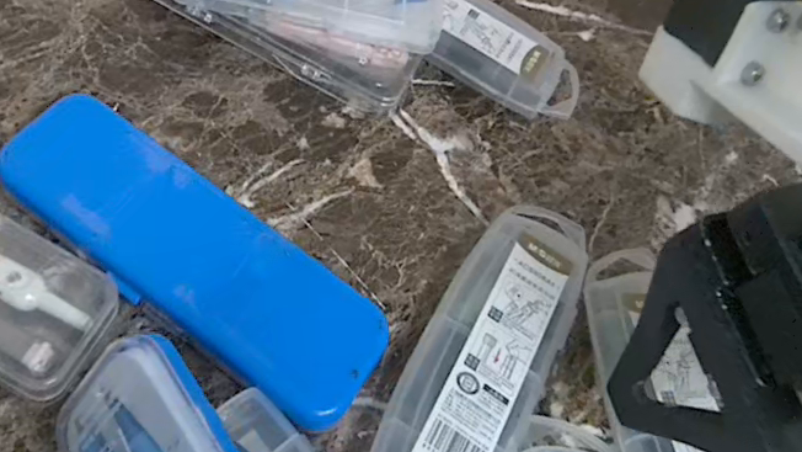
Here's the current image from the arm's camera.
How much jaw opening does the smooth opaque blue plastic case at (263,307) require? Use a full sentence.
Measured across, the smooth opaque blue plastic case at (263,307) comes to 4.8 centimetres.
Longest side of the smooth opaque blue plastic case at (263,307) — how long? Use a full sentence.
A ruler laid along the smooth opaque blue plastic case at (263,307) would read about 15.6 centimetres.
